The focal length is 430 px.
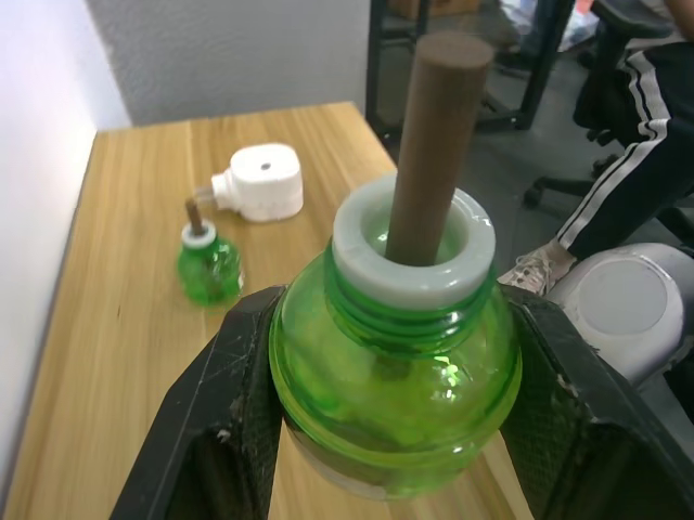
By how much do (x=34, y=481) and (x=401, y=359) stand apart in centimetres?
23.3

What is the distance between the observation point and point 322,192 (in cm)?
37.4

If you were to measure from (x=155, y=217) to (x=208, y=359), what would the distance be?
310mm

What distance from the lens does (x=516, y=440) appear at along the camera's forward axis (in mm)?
74

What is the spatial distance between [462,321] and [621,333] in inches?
11.69

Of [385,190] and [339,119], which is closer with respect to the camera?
[385,190]

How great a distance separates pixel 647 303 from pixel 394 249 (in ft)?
1.014

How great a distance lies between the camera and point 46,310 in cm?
28.0

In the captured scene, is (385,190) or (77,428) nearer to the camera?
(385,190)

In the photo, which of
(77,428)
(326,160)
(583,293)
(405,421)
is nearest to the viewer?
(405,421)

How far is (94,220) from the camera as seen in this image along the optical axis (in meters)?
0.342

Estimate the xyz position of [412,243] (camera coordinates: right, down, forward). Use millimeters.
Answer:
(10, -2, 61)

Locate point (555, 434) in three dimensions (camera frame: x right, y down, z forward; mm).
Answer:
(31, 26, 62)

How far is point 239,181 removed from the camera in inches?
12.37

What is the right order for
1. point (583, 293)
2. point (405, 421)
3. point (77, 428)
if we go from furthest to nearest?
point (583, 293)
point (77, 428)
point (405, 421)

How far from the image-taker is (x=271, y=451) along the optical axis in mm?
70

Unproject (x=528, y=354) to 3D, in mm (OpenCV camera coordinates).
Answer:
(30, 16, 70)

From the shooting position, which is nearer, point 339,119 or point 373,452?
point 373,452

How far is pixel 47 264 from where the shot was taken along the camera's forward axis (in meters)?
0.295

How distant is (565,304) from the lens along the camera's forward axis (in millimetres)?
321

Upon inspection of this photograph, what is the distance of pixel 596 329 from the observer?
304mm

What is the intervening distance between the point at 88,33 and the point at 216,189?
0.360 m

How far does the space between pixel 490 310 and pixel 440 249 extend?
0.014 meters
